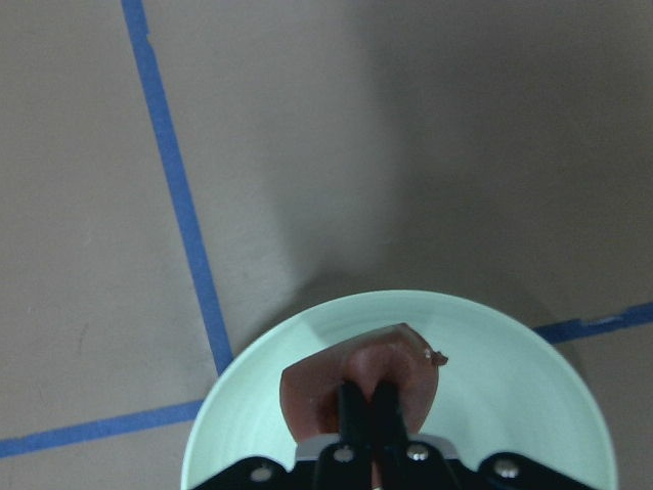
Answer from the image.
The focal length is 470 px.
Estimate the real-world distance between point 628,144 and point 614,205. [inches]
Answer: 1.1
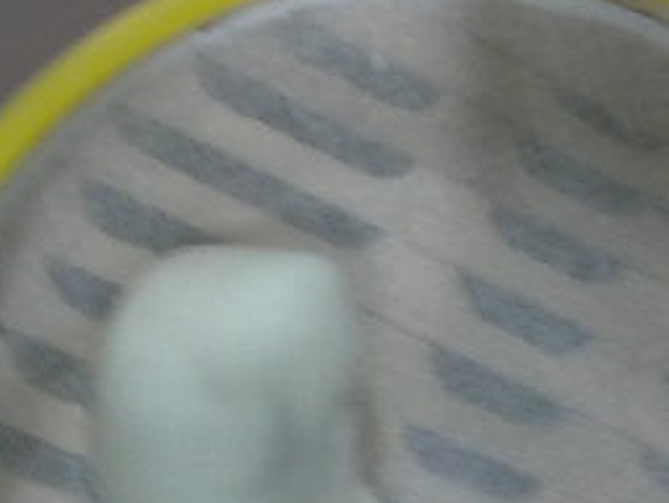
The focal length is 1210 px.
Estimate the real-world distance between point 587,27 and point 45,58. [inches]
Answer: 4.6
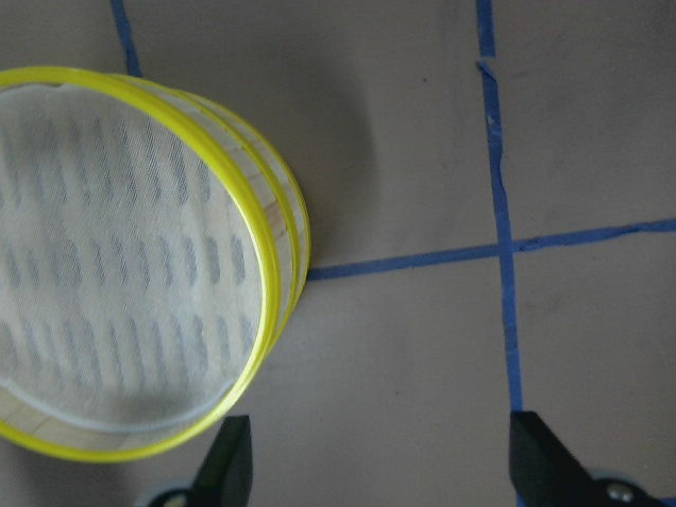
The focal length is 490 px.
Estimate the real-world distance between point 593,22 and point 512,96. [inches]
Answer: 2.6
